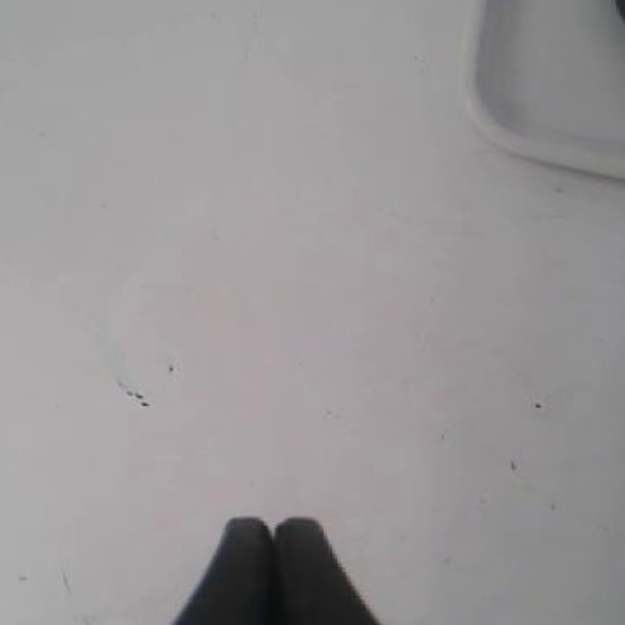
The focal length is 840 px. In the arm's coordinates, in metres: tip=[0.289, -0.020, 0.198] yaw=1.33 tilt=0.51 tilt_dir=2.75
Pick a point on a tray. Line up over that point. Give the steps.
Tray: pixel (572, 112)
Going straight down, the gripper lands at: (221, 516)
Error right in the image ~ 0.139 m
Error up in the image ~ 0.160 m
Image right, in the arm's axes = (cos(yaw), sin(yaw)) = (cos(1.33), sin(1.33)) = (0.238, 0.971)
Image up, in the arm's axes = (-sin(yaw), cos(yaw)) = (-0.971, 0.238)
Move = error right * image right + error up * image up = 0.139 * (0.238, 0.971) + 0.160 * (-0.971, 0.238) = (-0.122, 0.173) m
New position = tip + move = (0.289, -0.020) + (-0.122, 0.173) = (0.167, 0.153) m
Distance to move = sqrt((-0.122)**2 + 0.173**2) = 0.212 m
Lined up before the move (within 0.02 m)? 0.212 >= 0.02, so no
